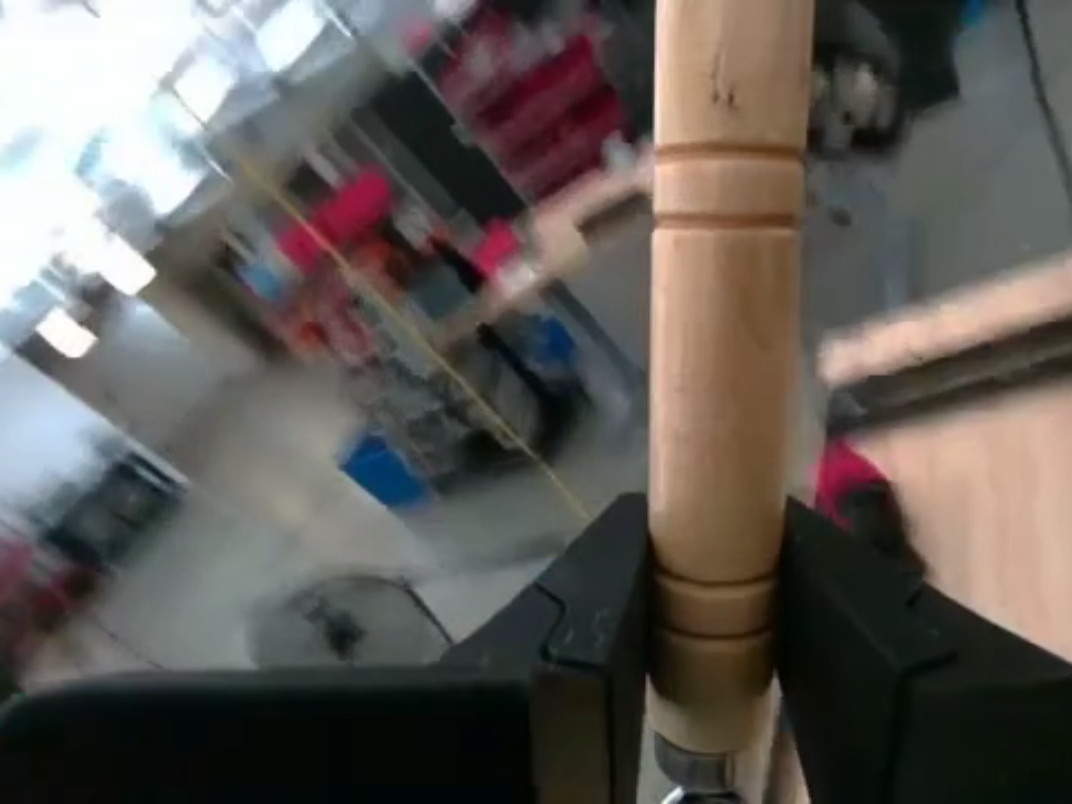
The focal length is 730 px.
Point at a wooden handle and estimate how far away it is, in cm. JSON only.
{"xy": [733, 43], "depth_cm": 7.2}
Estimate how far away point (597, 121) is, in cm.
484.1
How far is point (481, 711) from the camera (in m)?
0.035
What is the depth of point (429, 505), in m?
3.698
